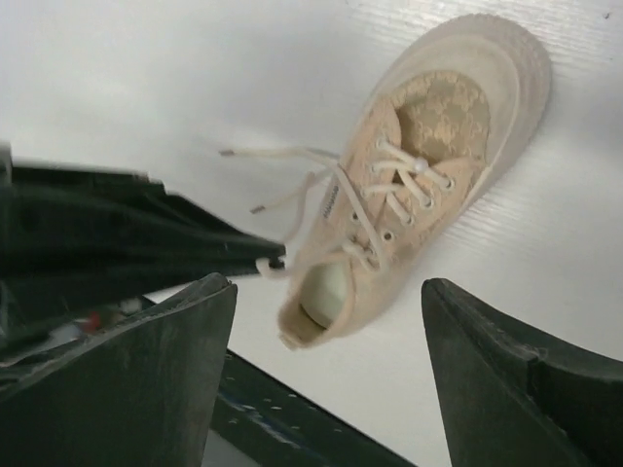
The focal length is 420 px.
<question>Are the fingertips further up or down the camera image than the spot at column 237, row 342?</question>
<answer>up</answer>
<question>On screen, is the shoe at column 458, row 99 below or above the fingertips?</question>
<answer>above</answer>
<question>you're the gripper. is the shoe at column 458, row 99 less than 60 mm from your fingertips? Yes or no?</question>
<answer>no</answer>
